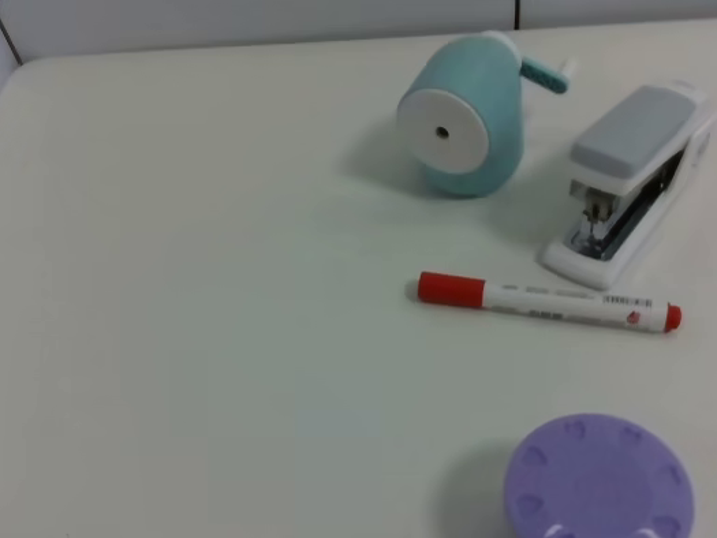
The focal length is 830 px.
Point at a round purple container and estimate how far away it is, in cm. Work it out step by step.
Pixel: (597, 510)
Edges: (505, 513), (693, 513)
Span in the image = 693 - 505 = 188 px
True span ≈ 7.6 cm
Distance from the camera = focal length · true span / span in the image = 830 · 7.6 / 188 = 33.6 cm
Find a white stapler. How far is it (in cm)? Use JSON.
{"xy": [628, 183], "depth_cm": 43.7}
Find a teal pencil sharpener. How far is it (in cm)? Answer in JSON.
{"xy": [463, 115], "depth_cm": 47.8}
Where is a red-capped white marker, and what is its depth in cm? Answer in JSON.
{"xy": [548, 302], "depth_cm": 46.8}
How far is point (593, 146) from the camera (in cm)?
43.9
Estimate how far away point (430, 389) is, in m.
0.450
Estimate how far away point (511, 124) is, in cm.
50.5
